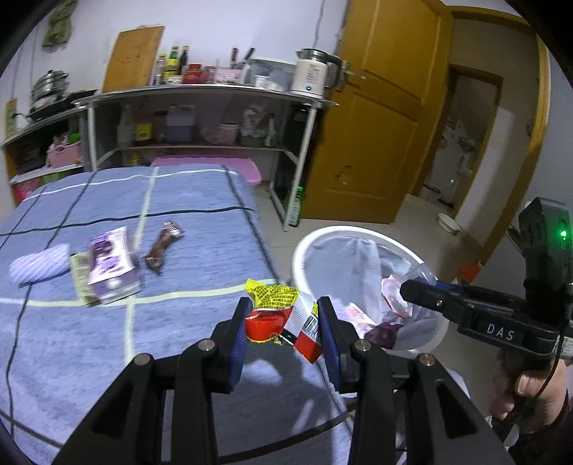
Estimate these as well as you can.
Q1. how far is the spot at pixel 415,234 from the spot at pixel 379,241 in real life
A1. Roughly 59.4 in in a straight line.

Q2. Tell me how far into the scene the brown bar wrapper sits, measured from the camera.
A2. That's 8.9 in.

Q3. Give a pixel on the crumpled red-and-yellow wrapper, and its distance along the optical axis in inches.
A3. 279,311, 4.2 in

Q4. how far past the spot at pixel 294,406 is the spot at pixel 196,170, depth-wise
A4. 11.3 in behind.

